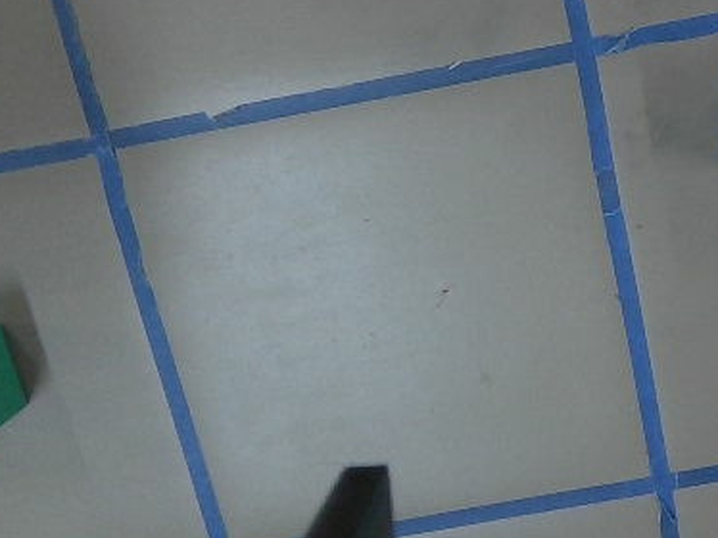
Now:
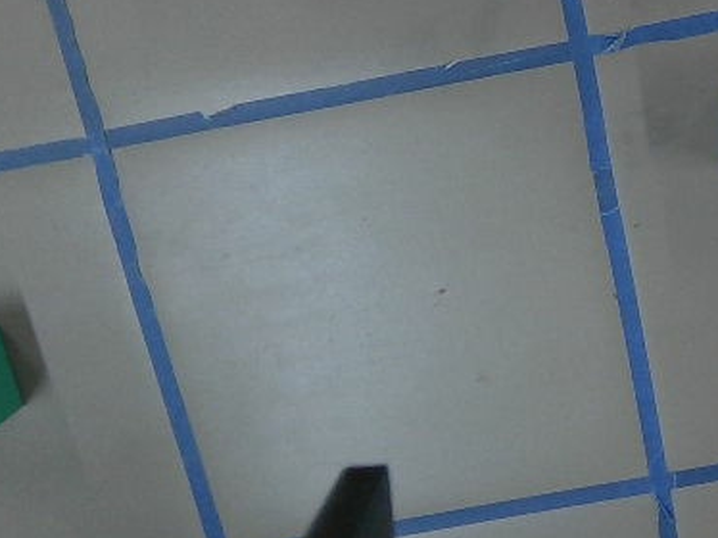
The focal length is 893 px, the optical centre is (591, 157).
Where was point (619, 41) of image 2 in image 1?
[621, 42]
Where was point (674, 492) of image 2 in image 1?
[677, 493]
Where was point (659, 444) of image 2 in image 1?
[661, 445]
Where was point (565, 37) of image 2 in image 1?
[568, 38]
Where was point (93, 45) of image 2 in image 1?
[97, 45]
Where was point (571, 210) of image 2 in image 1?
[573, 210]
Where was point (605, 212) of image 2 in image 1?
[608, 212]
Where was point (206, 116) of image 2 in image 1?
[210, 116]
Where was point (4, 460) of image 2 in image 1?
[8, 459]
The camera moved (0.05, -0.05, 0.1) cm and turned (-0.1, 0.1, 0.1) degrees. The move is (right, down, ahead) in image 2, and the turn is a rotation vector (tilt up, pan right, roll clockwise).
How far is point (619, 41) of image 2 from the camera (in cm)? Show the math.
In image 1: (621, 42)
Lens distortion: small
With the camera's turn undone = (621, 42) rotated by (0.1, -0.1, -0.1) degrees = (619, 40)
Disparity in y = 40 − 41 = -1 px, too small to triangulate
Depth ≈ 43.2 cm
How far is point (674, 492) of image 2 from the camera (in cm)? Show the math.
In image 1: (677, 493)
Lens distortion: small
With the camera's turn undone = (677, 493) rotated by (0.1, -0.1, -0.1) degrees = (676, 491)
Disparity in x = 676 − 674 = 2 px, too small to triangulate
Depth ≈ 48.1 cm
